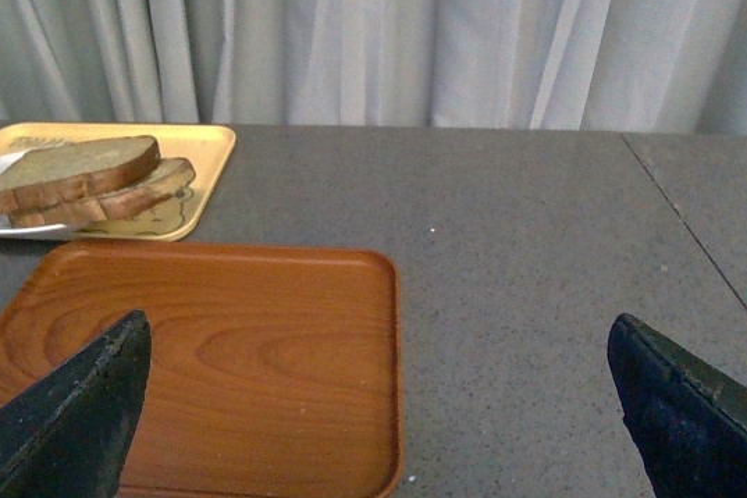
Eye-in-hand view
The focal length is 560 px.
For the hand to aim right at the wooden tray at (x=273, y=409), up or down according to its camera? down
How far is the wooden tray at (x=273, y=409) beyond where the jaws currently end, along the gripper axis, in cm? No need to be exact. 17
Do we move right or left to line up with the wooden tray at (x=273, y=409)? left
